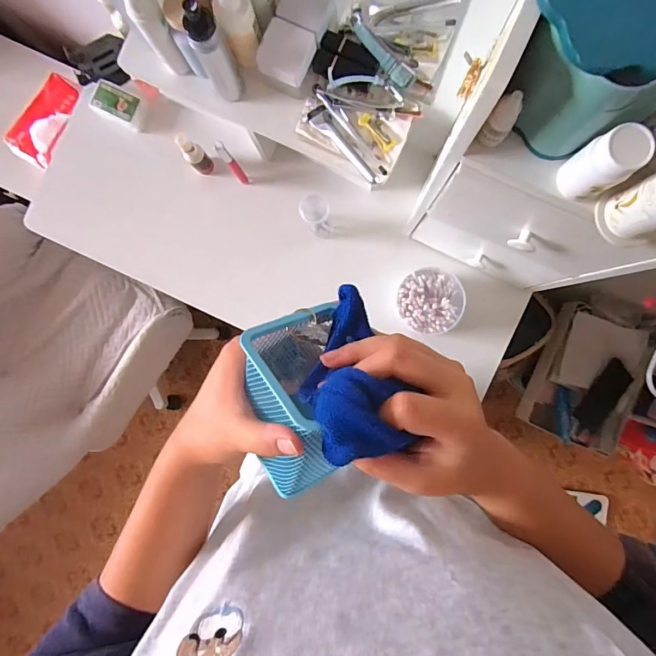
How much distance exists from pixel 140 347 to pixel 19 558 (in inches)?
55.16

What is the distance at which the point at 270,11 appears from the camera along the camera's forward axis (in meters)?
0.500

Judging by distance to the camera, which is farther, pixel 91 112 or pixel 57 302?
pixel 57 302

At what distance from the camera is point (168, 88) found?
57.2cm

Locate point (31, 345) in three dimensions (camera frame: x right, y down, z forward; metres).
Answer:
(-0.763, 0.045, 1.045)

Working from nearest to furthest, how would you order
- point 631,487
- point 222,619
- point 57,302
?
point 222,619
point 57,302
point 631,487

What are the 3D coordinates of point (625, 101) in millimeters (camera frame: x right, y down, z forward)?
(193, -147, 248)

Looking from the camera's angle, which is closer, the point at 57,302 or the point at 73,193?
the point at 73,193

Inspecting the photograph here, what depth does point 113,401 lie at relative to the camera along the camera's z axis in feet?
2.851

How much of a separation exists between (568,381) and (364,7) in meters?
0.903

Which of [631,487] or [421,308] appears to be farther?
[631,487]

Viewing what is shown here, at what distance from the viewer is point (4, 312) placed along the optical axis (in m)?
0.986

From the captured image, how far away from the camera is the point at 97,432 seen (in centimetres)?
86.2

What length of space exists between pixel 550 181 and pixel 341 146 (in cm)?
27.7

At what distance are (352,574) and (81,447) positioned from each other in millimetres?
818

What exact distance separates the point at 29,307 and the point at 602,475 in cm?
185.4

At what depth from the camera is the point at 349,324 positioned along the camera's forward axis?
0.252 metres

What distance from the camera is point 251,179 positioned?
2.149ft

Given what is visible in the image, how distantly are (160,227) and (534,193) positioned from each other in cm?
58.1

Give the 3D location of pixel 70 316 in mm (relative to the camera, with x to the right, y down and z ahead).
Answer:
(-626, -29, 984)

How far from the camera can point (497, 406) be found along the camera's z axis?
1.457 meters

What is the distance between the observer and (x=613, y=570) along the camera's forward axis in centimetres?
28.9

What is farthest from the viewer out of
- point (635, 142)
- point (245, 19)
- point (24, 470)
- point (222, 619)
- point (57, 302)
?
point (57, 302)
